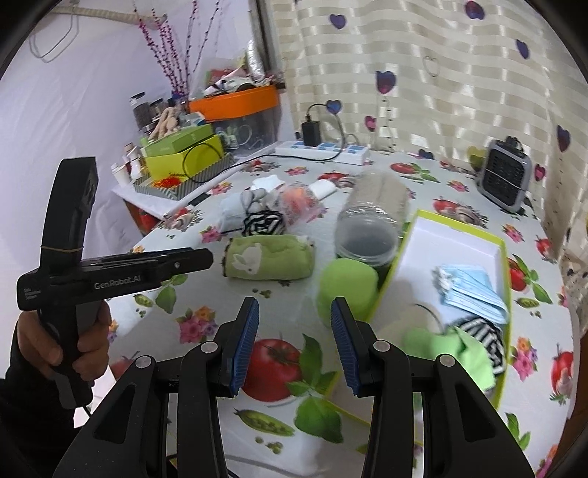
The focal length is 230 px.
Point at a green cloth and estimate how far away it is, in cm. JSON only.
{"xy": [256, 257], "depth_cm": 26.8}
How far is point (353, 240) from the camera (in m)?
0.223
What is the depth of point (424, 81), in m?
0.351
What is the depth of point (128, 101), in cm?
68.6
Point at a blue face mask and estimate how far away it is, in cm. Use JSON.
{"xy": [464, 286], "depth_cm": 17.6}
